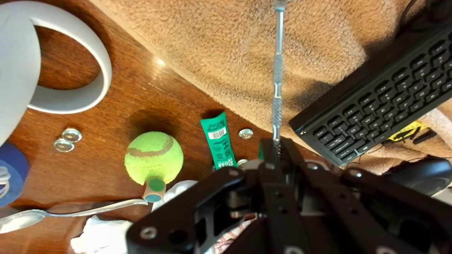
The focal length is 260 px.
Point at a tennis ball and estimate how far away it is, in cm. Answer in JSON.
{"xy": [154, 155], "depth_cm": 27.3}
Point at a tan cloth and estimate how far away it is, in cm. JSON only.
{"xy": [209, 36], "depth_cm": 23.4}
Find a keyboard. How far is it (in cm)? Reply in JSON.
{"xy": [399, 85], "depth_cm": 26.8}
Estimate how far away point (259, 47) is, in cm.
25.2
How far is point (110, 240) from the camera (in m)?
0.445
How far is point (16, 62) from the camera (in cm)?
16.6
